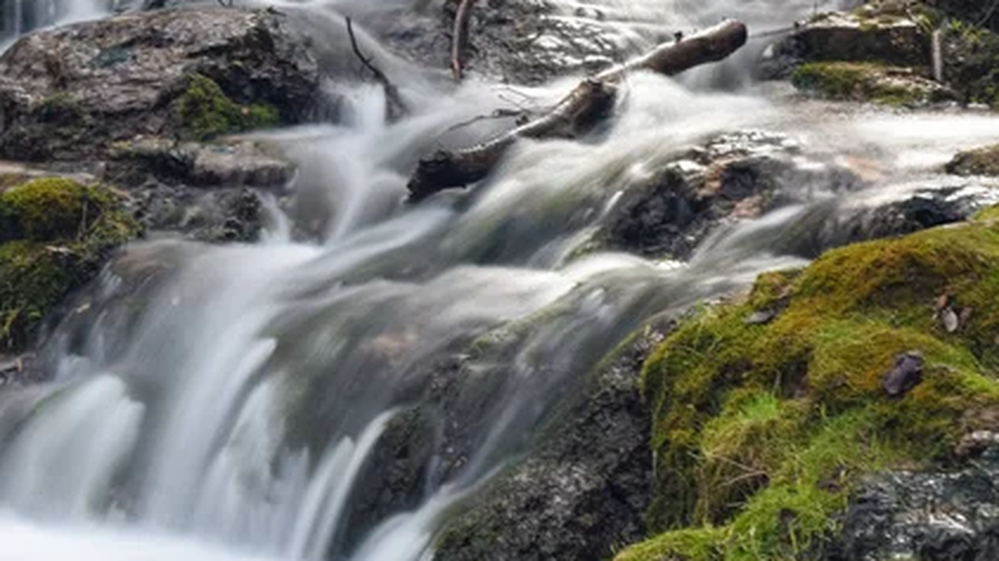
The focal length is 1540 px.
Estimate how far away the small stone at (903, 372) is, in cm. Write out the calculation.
Opposite edges: (919, 352), (889, 397)
True size ≈ 14.3 cm
Size in the image = √((919 - 889)² + (397 - 352)²) = 54 px
Depth = focal length × true size / size in the image = 1540 × 14.3 / 54 = 407.8 cm
